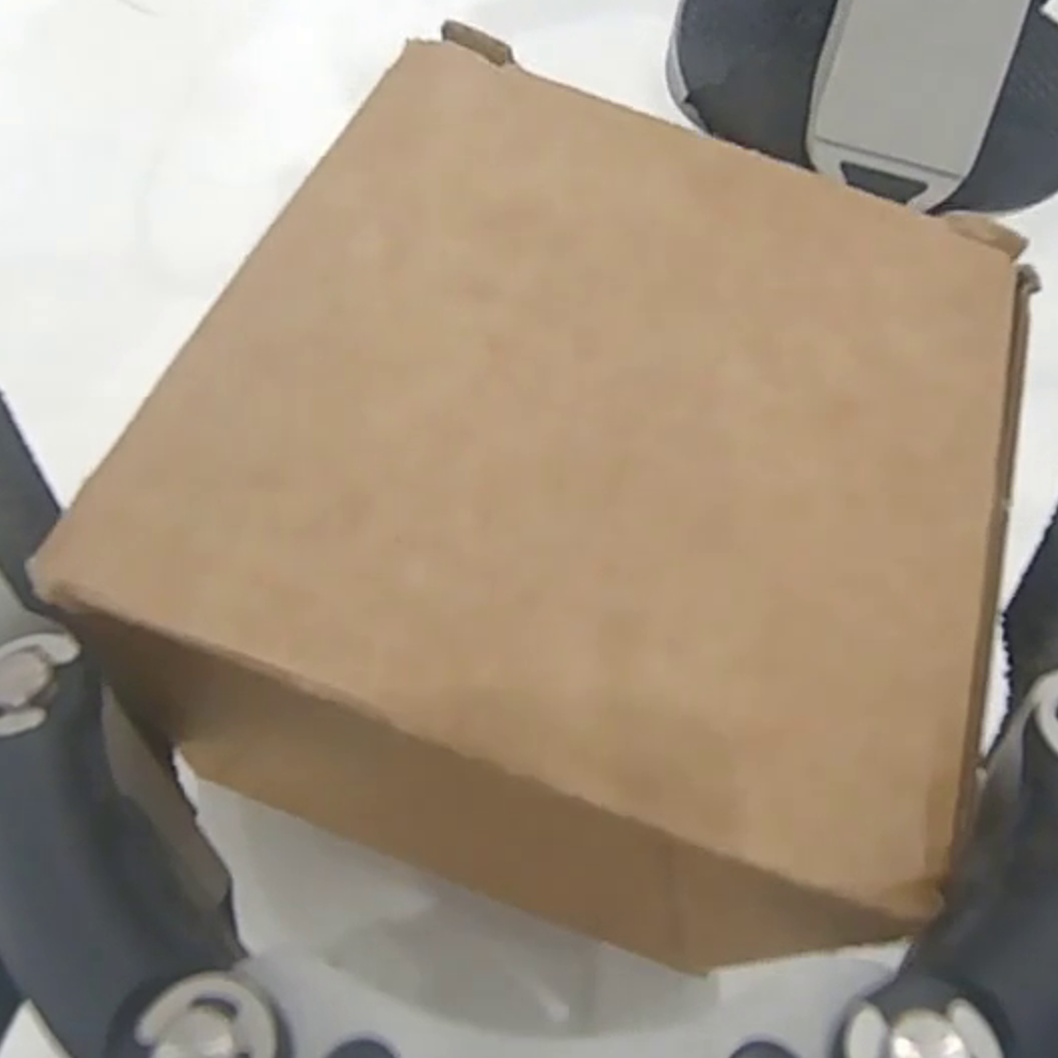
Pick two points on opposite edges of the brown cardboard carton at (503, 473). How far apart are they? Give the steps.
True size ≈ 8.2 cm
Endpoints: (181, 354), (987, 652)
Apparent size = √((987 - 181)² + (652 - 354)²) = 859 px
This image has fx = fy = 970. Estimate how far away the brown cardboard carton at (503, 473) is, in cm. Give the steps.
Distance from the camera = focal length · true size / apparent size = 970 · 8.2 / 859 = 9.3 cm
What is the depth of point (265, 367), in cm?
9.4
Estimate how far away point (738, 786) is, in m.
0.078
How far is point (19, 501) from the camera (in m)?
0.092
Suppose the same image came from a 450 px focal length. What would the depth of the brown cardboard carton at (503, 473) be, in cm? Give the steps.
Distance from the camera = focal length · true size / apparent size = 450 · 8.2 / 859 = 4.3 cm
